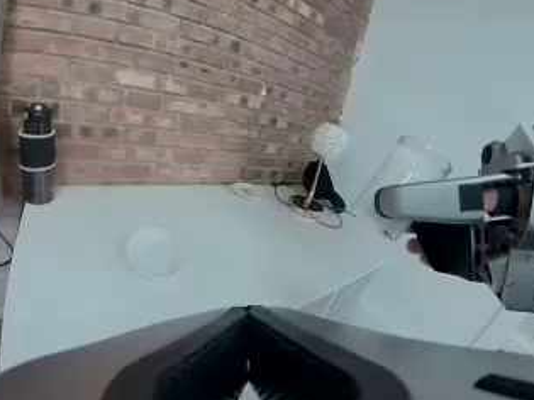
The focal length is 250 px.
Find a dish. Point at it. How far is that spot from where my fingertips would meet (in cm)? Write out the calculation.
Where the fingertips would meet: at (262, 302), depth ≈ 11.0 cm
Dish: at (153, 251), depth ≈ 54.5 cm
Ahead = object depth − fingertip depth = 54.5 − 11.0 = 43.5 cm
Right of the fingertips ≈ -21.2 cm
Down from the fingertips ≈ 9.6 cm
Straight-line distance = √(ahead² + right² + down²) = √(43.5² + (-21.2)² + 9.6²) = 49.3 cm
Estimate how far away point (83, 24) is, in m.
0.55
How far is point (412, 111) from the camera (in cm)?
101.7
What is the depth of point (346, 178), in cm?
129.0
